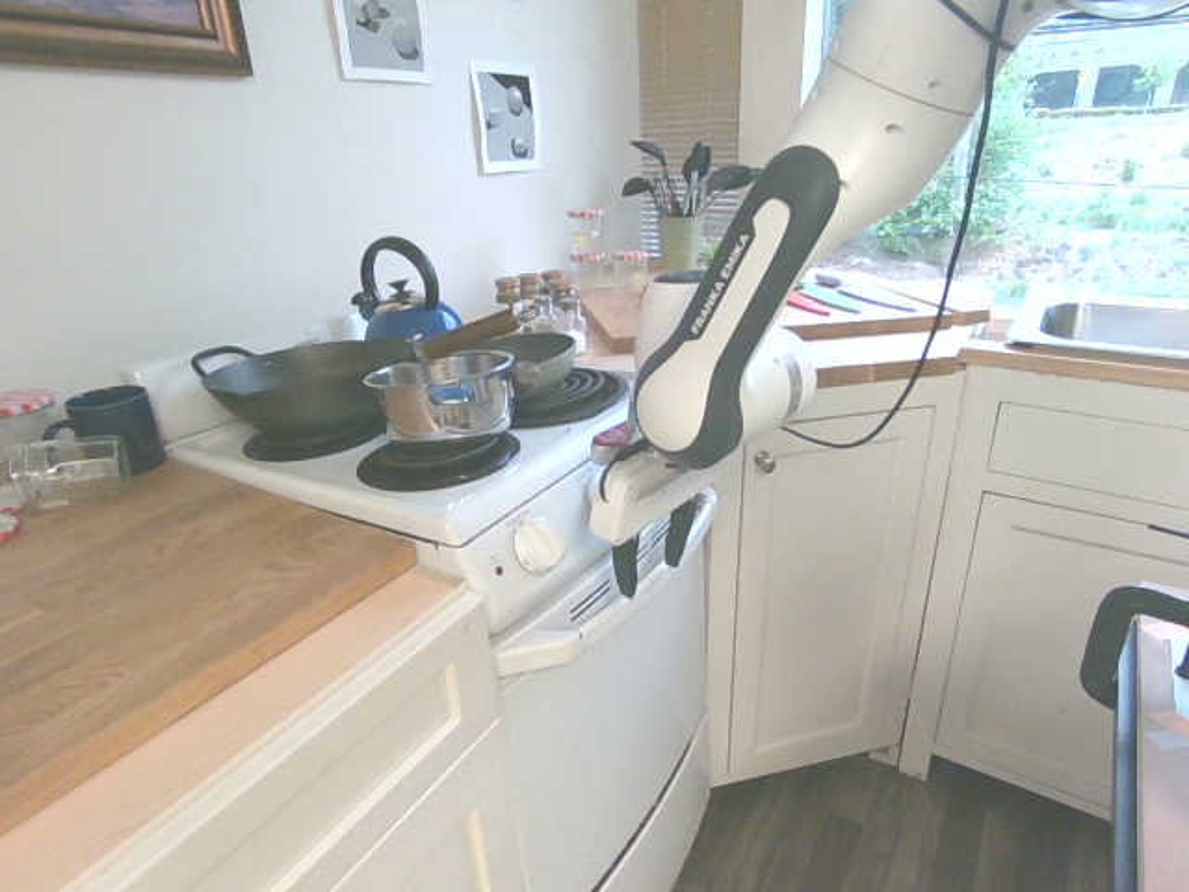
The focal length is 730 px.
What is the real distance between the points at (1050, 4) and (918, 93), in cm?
8.1
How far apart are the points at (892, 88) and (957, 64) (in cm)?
3.8
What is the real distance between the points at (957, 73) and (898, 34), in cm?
4.5
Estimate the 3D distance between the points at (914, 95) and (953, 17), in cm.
4.5
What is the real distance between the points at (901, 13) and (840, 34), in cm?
4.9
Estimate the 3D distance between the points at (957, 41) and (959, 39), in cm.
0.1
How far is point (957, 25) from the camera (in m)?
0.444
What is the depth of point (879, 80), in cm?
47.1
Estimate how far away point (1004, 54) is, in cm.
46.3
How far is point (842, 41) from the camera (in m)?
0.489
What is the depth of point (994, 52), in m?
0.456
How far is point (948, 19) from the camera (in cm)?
44.3
